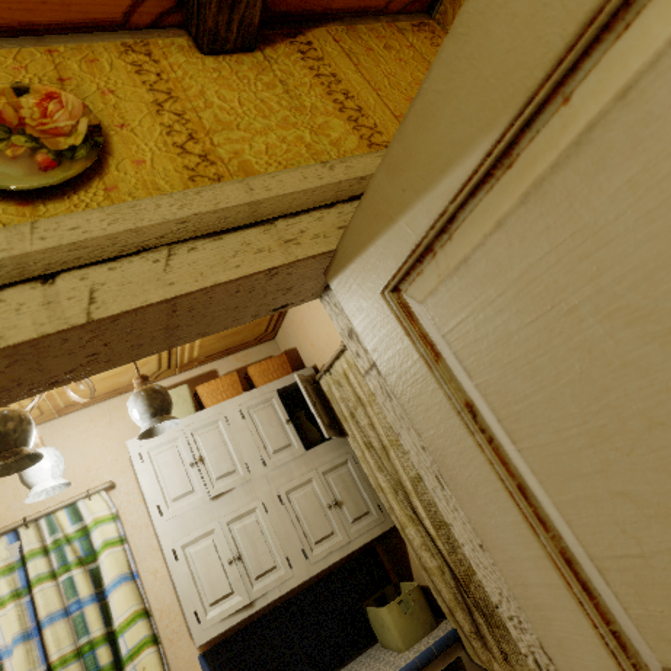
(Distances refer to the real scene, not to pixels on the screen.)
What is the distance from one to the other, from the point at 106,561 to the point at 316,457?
1361mm

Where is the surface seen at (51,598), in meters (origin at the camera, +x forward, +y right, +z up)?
(2.57, -1.62, -1.48)

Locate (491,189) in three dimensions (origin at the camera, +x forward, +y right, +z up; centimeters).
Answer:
(63, 20, 19)

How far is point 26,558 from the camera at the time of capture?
2594 mm

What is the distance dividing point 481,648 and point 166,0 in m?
3.03

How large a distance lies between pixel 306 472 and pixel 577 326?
2553mm

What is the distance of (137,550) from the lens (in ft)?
9.39

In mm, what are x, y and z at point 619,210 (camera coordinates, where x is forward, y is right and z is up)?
(495, 281, 128)

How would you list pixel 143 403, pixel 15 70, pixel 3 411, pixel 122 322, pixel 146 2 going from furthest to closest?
1. pixel 143 403
2. pixel 3 411
3. pixel 146 2
4. pixel 15 70
5. pixel 122 322

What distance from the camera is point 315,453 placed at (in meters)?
3.01

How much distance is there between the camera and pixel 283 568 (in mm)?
2662

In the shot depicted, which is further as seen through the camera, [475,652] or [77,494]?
[77,494]

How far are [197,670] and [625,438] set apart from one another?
3017 millimetres

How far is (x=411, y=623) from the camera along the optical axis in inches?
108

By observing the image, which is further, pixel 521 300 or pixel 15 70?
pixel 15 70

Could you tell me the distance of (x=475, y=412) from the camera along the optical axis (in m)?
0.81

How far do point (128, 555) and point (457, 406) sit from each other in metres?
2.73

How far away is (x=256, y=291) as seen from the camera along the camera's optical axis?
3.08 feet

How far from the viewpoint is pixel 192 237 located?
851mm

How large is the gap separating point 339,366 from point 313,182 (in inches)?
73.8

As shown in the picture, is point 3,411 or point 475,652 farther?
point 475,652

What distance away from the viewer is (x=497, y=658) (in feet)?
7.98

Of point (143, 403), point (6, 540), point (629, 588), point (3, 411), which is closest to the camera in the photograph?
point (629, 588)
